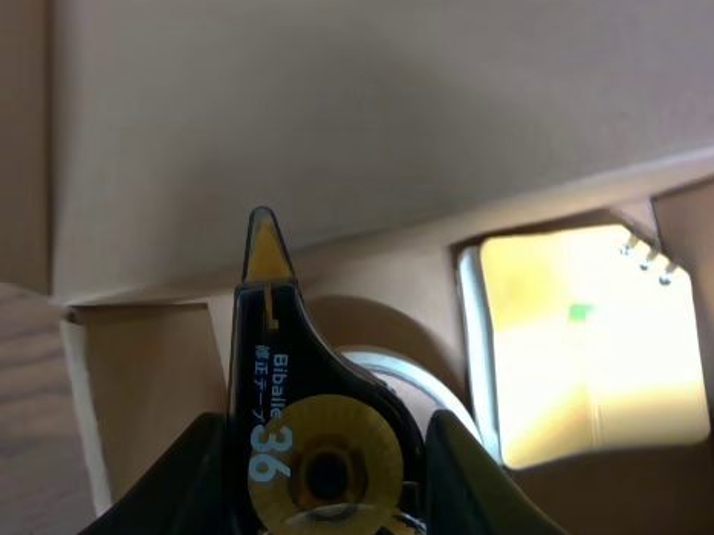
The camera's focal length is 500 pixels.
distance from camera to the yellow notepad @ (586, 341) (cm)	18.4
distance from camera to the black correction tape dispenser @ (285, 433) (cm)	8.0
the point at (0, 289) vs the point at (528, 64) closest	point at (528, 64)
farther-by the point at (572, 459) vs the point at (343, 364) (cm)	11.3
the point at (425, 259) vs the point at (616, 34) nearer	point at (616, 34)
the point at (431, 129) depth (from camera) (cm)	11.1
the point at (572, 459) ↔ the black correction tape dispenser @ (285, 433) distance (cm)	15.9
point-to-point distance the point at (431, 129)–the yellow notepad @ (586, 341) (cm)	11.3
